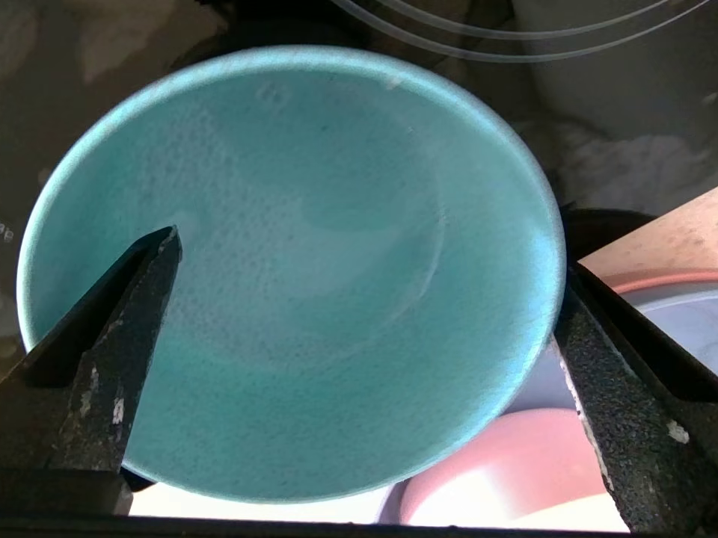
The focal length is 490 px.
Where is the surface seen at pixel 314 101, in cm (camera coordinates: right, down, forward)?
(-1.2, -4.4, 12.8)

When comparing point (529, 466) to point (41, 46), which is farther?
point (529, 466)

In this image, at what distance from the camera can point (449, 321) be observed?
0.464ft

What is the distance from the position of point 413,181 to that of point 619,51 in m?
0.075

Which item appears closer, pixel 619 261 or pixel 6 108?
pixel 6 108

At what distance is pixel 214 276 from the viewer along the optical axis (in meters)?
0.151

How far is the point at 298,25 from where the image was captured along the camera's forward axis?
0.124 meters

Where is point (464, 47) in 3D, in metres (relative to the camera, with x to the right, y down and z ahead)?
(0.029, -0.062, 0.139)

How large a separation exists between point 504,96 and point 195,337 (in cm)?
12.0

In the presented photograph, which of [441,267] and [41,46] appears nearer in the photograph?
[41,46]

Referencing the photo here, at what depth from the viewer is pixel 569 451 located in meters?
0.162

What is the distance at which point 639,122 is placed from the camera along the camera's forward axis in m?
0.164

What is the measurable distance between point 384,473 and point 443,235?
2.70 inches

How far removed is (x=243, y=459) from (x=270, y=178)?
0.266ft

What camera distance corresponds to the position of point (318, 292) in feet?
0.515

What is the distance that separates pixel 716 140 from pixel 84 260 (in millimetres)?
199

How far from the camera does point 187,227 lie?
139 millimetres

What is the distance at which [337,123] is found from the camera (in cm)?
13.2

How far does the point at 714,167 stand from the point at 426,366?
0.123 metres

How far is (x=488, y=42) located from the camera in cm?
14.0

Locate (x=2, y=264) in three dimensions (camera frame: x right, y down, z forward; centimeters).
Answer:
(-10.6, -0.2, 13.4)
